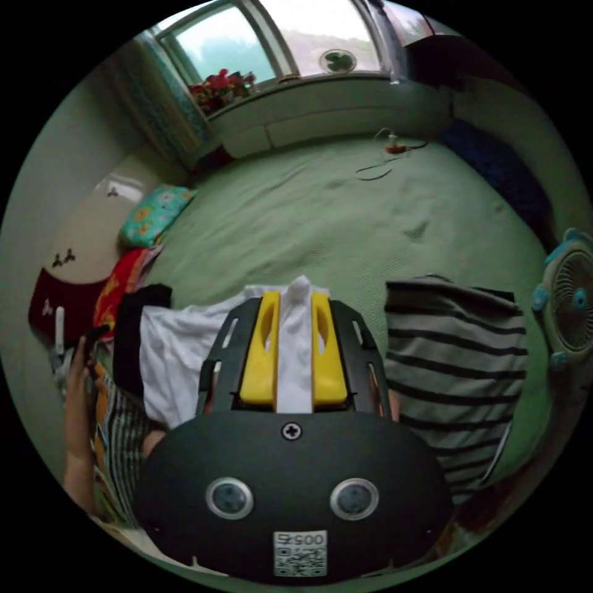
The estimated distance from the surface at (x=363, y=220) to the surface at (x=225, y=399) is 0.560 meters.
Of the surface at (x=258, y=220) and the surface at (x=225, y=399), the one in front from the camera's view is the surface at (x=225, y=399).
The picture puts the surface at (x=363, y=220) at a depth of 0.475 meters.
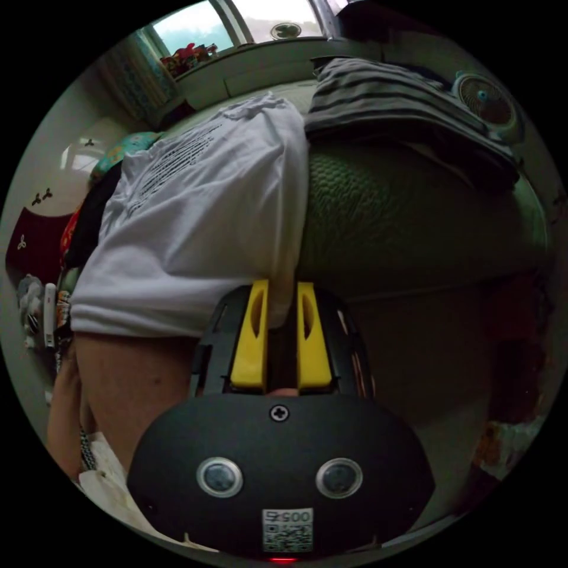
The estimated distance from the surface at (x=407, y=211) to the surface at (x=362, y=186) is 0.051 meters.
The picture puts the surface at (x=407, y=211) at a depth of 0.126 meters.
